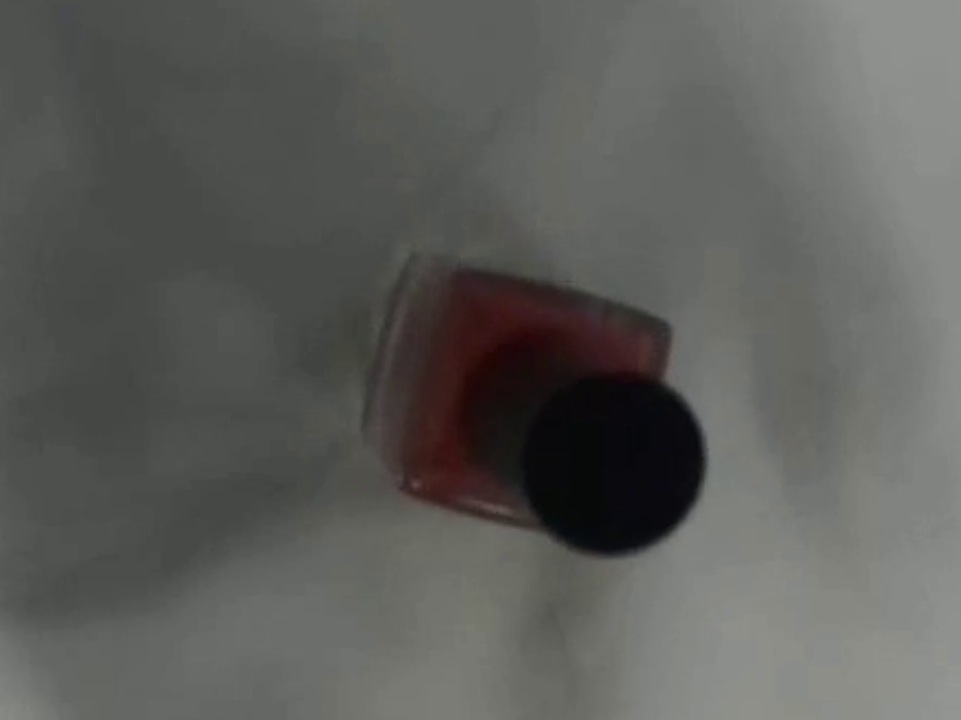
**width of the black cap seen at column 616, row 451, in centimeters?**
1.7

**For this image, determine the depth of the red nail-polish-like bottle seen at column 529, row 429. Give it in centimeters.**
14.8

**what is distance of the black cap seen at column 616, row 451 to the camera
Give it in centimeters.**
14.7

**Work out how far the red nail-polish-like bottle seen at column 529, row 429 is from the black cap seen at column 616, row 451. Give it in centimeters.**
0.8

